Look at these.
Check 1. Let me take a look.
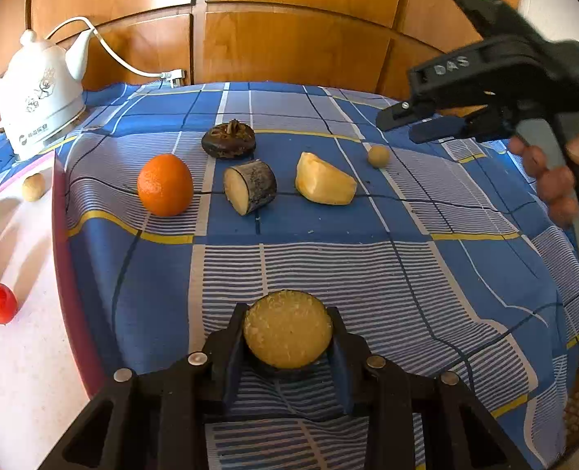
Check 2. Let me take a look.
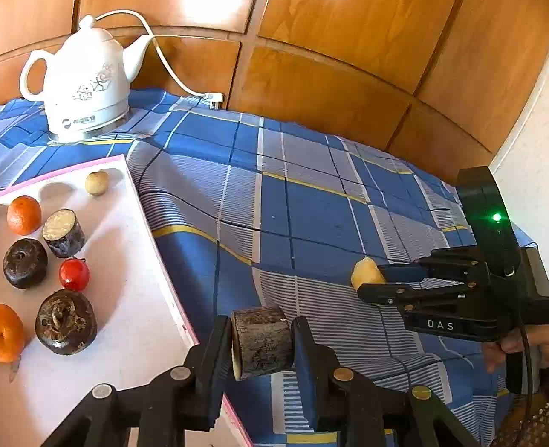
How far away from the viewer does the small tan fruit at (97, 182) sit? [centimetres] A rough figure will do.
approximately 22 centimeters
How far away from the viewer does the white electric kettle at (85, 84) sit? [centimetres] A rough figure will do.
approximately 26 centimeters
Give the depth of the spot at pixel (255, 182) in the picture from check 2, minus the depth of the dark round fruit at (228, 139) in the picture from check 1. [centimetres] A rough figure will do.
13 centimeters
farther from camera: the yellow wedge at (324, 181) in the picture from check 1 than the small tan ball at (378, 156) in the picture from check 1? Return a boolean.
false
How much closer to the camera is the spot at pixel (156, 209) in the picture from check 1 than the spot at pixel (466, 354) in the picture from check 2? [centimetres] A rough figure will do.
5 centimeters
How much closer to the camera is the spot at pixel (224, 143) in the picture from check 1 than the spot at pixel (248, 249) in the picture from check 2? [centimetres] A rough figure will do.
5 centimeters
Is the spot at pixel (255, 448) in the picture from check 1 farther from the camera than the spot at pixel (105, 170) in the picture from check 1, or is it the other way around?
the spot at pixel (105, 170) in the picture from check 1
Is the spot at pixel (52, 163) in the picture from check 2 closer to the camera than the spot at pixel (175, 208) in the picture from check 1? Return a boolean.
false
